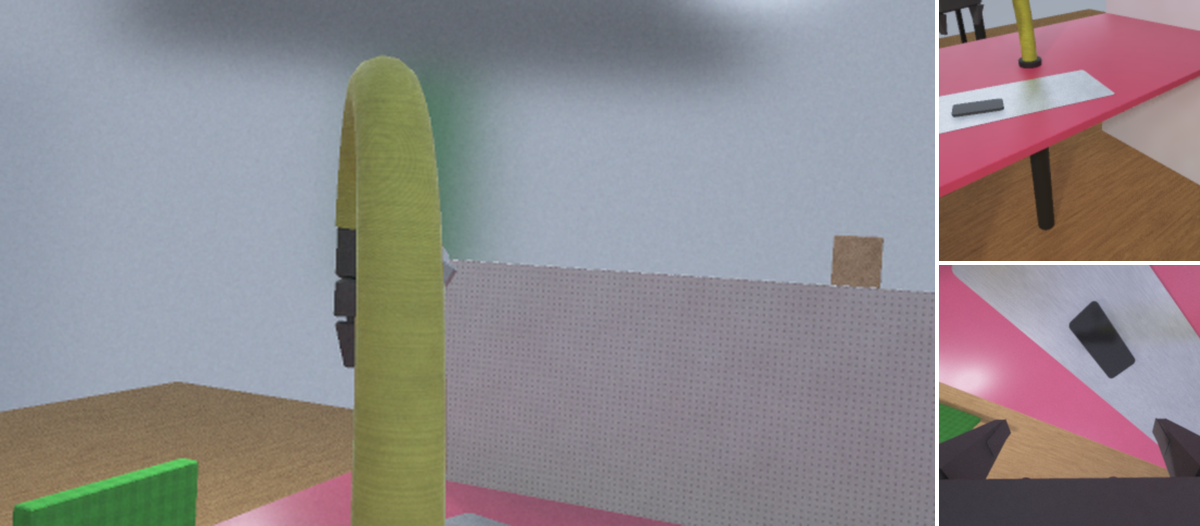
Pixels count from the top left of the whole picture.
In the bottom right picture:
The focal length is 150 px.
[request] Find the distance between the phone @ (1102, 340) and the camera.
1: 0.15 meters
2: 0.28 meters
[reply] 2
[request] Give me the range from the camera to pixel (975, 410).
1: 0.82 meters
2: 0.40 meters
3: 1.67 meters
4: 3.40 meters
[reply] 3
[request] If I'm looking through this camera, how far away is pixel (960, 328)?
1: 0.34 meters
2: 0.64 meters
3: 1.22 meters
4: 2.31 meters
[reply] 1
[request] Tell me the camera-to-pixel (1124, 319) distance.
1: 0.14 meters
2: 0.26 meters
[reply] 2
